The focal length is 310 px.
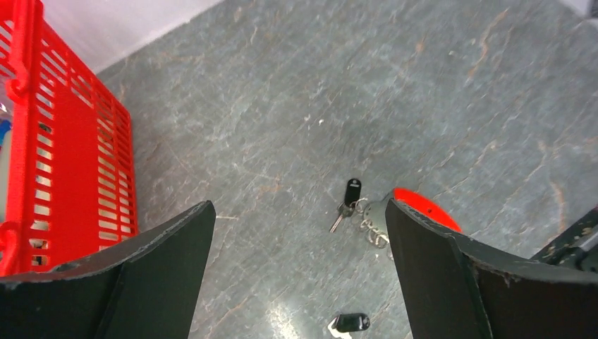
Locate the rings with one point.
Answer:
(381,241)

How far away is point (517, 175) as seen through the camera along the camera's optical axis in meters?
0.462

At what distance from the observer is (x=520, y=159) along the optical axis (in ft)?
1.537

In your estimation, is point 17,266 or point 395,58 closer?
point 17,266

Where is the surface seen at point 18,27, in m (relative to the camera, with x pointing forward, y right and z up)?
(0.313, -0.295, 0.147)

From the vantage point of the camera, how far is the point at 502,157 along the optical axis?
472 millimetres

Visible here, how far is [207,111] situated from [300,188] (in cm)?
22.2

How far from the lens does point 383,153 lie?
0.491 meters

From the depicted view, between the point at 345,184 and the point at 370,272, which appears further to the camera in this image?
the point at 345,184

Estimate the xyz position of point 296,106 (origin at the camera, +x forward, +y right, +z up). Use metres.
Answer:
(0.532, -0.013, 0.111)

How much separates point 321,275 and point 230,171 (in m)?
0.220

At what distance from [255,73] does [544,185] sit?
1.659ft

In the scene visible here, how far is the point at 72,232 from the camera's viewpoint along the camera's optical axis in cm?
32.8

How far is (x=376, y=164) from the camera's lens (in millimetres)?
486

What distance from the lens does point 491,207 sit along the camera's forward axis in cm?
45.0

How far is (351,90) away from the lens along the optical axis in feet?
1.748

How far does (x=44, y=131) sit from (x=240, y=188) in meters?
0.256

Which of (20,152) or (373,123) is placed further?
(373,123)
